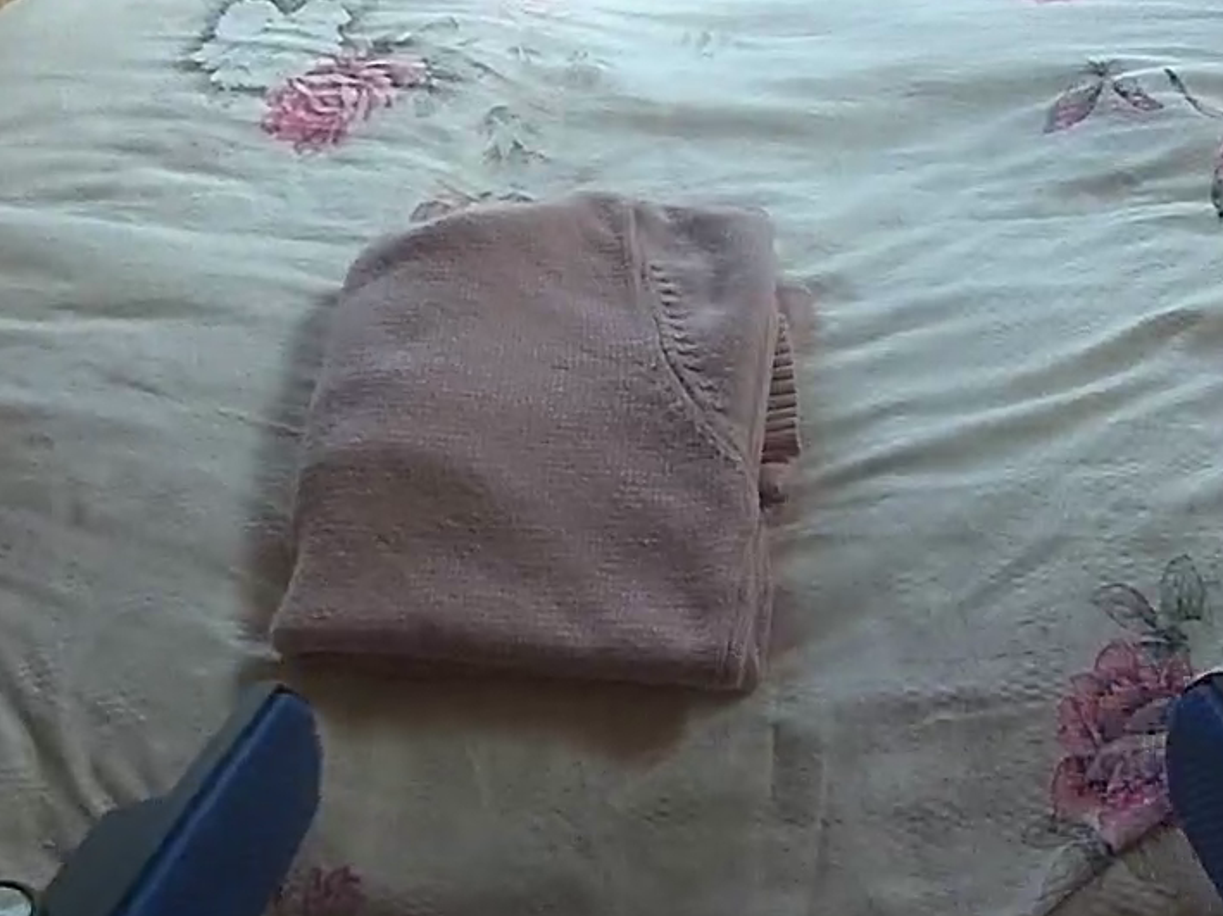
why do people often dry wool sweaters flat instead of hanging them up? the weight of the water can stretch a hanging wet sweater out of shape.
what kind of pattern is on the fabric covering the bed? it has a floral print with pink flowers and leaves.
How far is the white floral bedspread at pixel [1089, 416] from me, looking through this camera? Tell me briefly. The camera is 49.7 cm from the white floral bedspread at pixel [1089, 416].
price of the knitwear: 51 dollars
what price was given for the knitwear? 51 dollars
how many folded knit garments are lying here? there is one folded knit garment.
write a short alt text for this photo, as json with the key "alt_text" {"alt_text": "a folded dusty pink knit garment on a pale floral bedspread, with dark blue gripper tips at the edges"}
